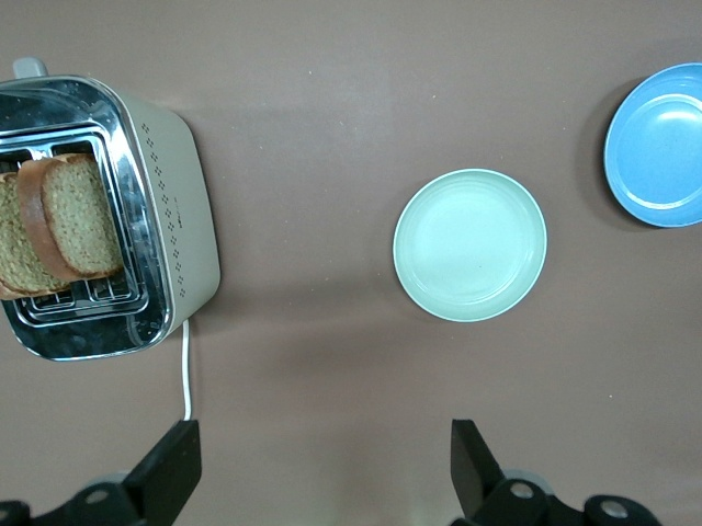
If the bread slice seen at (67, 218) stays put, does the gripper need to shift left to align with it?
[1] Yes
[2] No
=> 1
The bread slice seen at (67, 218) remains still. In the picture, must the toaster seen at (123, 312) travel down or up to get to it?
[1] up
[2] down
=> 1
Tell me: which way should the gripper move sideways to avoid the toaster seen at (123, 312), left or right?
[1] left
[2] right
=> 2
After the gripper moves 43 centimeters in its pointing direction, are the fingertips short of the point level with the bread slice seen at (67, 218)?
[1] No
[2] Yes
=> 1
